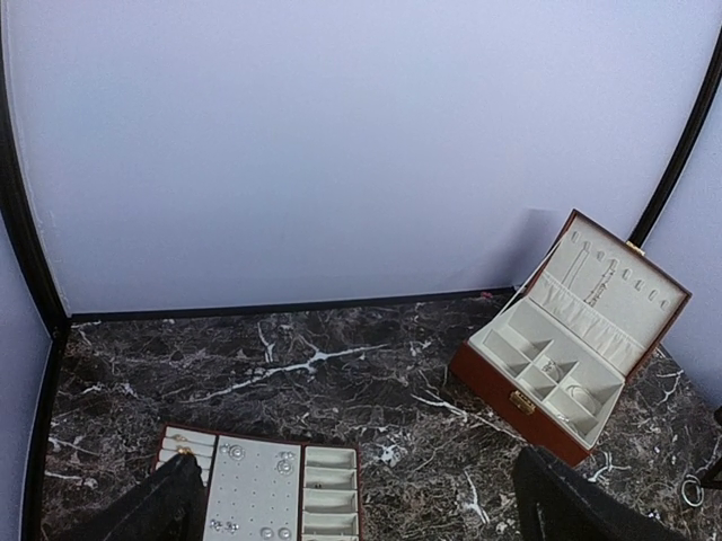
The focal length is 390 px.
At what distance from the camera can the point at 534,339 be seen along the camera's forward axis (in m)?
0.561

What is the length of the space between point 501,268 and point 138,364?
0.623m

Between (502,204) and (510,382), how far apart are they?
0.289 meters

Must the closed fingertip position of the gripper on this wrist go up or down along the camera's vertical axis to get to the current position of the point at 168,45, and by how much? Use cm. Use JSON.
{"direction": "up", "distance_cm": 28.6}

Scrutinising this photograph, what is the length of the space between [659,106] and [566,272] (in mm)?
421

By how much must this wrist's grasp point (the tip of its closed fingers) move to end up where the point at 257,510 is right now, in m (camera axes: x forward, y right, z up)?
(0.221, -0.091, -0.171)

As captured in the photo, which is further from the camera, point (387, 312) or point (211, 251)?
point (387, 312)

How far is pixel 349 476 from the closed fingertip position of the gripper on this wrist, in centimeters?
31.2

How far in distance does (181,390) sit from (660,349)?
91.1 centimetres

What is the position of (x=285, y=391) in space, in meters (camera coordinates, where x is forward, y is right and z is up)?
(0.454, -0.080, -0.145)

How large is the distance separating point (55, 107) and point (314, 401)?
46.0cm

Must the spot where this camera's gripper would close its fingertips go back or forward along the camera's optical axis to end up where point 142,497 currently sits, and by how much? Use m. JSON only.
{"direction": "back", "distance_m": 0.028}

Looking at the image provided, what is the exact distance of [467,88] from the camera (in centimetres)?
44.5

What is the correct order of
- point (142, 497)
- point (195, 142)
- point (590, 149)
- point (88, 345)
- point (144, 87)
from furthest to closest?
point (590, 149) → point (88, 345) → point (195, 142) → point (144, 87) → point (142, 497)

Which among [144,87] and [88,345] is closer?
[144,87]

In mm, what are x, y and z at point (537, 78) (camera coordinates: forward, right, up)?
(457, 262, 274)

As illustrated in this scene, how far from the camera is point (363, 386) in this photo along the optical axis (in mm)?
484

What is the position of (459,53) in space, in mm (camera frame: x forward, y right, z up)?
(411, 133, 268)

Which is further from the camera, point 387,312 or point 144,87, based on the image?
point 387,312

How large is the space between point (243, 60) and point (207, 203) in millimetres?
179

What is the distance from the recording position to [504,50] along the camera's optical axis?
41.9 cm

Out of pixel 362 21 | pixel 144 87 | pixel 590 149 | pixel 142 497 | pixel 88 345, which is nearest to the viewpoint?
pixel 142 497

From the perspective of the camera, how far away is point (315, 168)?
46.3 cm

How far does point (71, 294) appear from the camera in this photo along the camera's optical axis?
46.7 cm

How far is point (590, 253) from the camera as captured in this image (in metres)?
0.523

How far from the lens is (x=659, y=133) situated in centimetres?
59.3

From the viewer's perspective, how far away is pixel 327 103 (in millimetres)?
414
